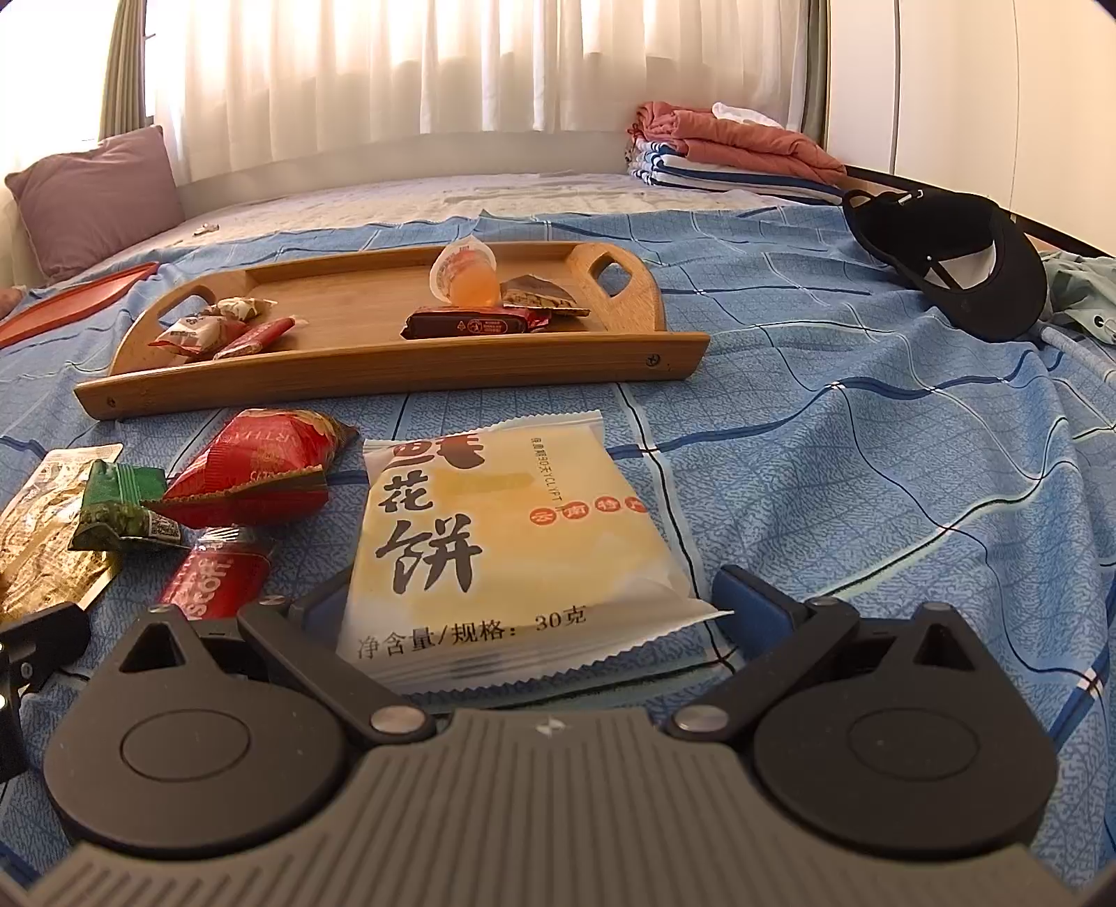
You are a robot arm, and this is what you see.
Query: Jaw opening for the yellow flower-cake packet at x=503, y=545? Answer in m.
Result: about 0.076 meters
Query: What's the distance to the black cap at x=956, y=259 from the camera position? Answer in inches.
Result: about 19.5 inches
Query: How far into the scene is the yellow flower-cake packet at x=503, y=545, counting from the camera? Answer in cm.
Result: about 12.1 centimeters
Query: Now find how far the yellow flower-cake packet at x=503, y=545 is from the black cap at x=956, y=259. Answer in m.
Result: about 0.709 meters
